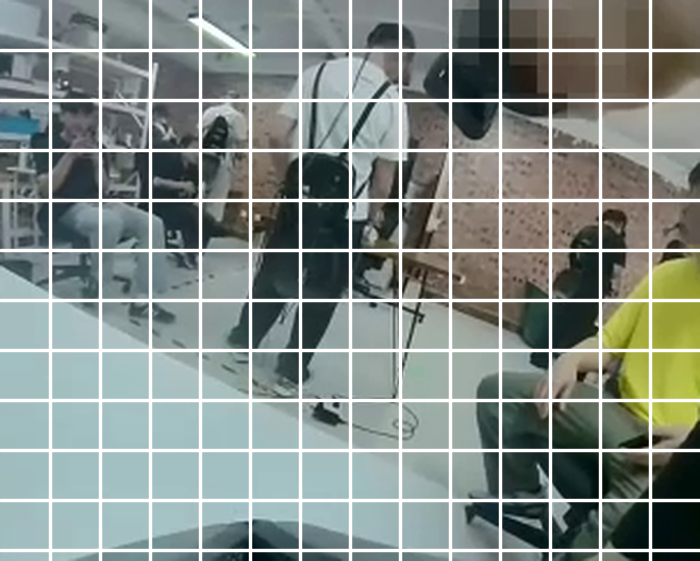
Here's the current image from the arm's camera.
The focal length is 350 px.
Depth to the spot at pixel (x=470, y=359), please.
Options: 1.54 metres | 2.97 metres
2.97 metres
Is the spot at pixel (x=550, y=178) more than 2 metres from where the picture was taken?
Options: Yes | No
Yes
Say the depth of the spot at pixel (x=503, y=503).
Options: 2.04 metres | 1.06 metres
1.06 metres
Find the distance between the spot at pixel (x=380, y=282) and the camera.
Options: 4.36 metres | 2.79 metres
4.36 metres
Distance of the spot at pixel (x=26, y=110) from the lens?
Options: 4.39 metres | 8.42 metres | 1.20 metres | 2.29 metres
2.29 metres
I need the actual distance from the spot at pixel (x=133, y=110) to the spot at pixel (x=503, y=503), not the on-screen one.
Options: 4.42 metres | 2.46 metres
4.42 metres
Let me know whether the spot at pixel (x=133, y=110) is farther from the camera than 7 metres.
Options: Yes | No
No
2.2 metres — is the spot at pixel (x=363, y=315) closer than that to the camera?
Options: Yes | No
No
